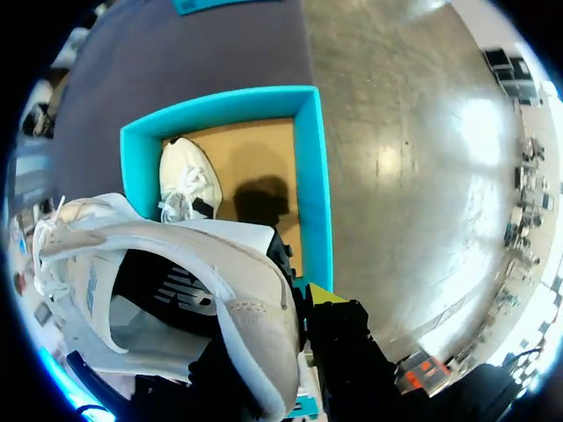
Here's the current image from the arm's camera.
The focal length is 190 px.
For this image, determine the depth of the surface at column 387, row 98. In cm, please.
About 110.5 centimetres.

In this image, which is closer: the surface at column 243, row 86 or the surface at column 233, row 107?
The surface at column 233, row 107.

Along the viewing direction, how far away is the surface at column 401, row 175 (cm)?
About 128.8 centimetres.

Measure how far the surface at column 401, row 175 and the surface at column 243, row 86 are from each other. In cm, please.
About 138.3 centimetres.

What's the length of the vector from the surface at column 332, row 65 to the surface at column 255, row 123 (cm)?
About 116.0 centimetres.

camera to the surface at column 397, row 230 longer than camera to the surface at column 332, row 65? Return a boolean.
True

